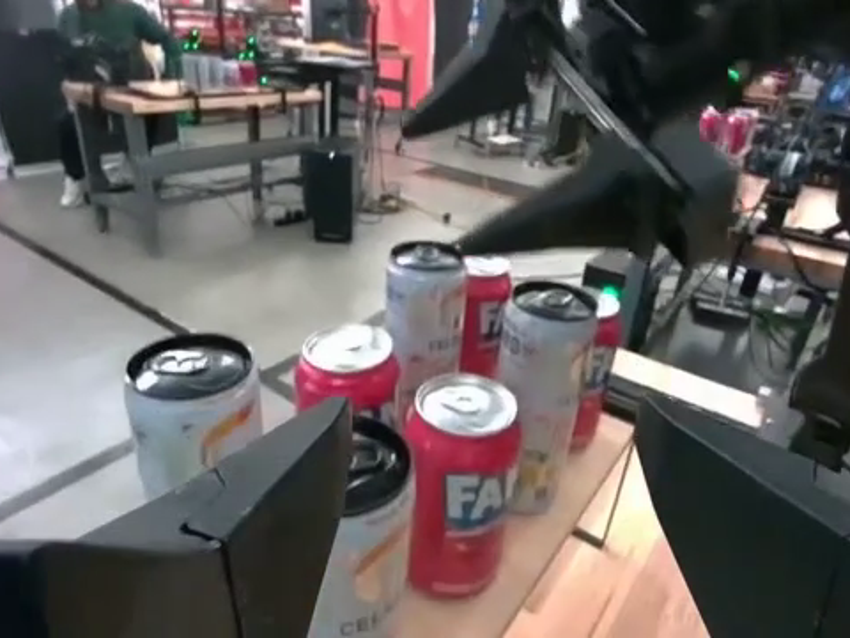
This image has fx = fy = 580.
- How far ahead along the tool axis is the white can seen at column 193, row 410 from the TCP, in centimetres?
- 11.6 cm
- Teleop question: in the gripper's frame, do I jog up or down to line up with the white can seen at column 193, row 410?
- down
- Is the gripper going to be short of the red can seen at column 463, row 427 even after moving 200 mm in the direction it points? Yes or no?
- no
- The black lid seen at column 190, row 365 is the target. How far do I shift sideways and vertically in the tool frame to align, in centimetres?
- left by 12.7 cm, down by 5.0 cm
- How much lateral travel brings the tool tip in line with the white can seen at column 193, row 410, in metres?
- left by 0.117 m
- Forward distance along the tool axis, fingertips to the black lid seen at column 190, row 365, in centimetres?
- 13.9 cm
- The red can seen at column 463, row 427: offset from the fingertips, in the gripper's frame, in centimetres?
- left by 0.3 cm, down by 9.2 cm, forward by 15.7 cm
